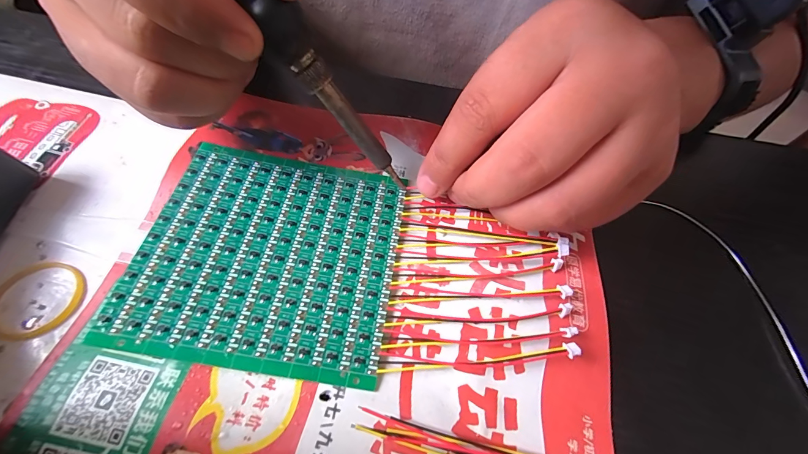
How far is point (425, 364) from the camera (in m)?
0.123
